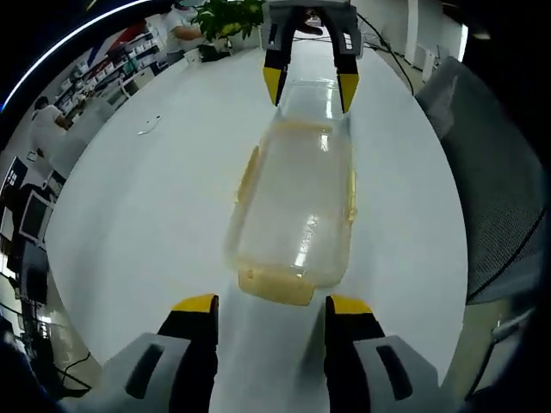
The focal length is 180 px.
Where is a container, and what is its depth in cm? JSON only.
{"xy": [287, 243], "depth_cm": 16.0}
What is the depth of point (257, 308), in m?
0.14
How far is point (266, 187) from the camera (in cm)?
18.9
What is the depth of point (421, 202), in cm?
15.6
